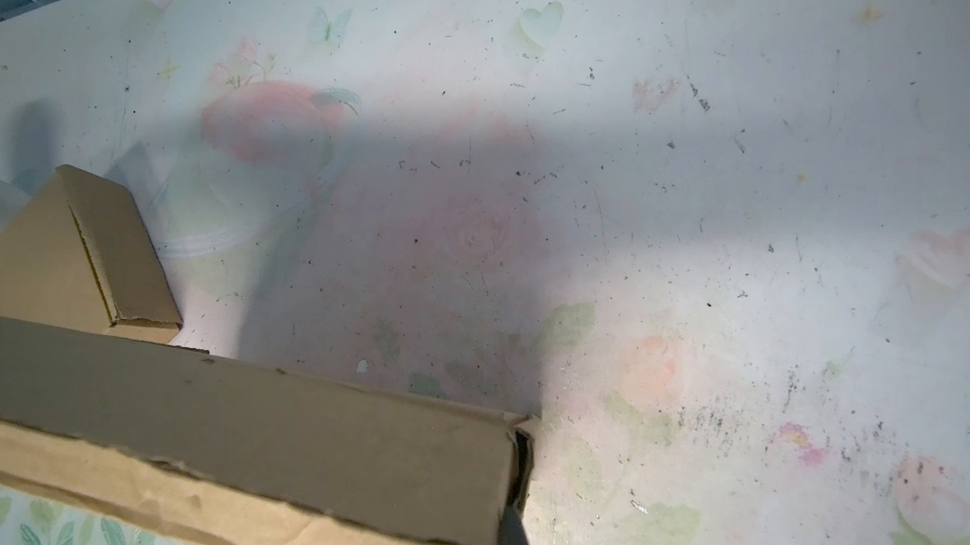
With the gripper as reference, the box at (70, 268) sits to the left.
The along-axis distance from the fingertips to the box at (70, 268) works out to two hundred fifty-five millimetres.
